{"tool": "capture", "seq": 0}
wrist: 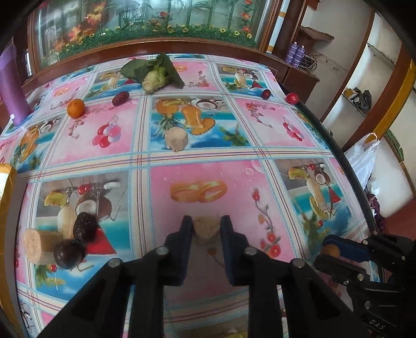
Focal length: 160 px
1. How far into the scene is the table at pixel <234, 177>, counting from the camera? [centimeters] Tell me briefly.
It's roughly 16.3 centimeters from the lens.
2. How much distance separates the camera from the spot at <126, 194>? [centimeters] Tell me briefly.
The depth is 13.2 centimeters.
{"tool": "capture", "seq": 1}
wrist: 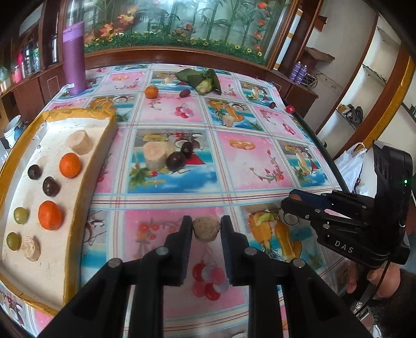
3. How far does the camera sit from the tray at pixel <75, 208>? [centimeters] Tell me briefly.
That's 11.7 centimeters.
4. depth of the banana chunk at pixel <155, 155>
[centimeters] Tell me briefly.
Roughly 18.7 centimeters from the viewpoint.
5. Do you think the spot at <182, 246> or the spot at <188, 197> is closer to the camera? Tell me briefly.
The spot at <182, 246> is closer to the camera.
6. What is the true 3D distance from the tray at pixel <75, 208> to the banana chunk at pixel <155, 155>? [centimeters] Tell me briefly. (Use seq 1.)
About 11.3 centimeters apart.
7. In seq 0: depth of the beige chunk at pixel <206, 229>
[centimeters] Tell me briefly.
Its depth is about 12.2 centimeters.
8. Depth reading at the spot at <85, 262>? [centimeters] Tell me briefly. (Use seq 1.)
Approximately 11.8 centimeters.
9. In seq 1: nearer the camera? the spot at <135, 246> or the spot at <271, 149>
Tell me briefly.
the spot at <135, 246>
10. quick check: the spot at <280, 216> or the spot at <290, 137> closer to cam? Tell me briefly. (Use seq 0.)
the spot at <280, 216>
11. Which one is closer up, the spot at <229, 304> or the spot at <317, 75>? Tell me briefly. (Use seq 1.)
The spot at <229, 304> sits closer.
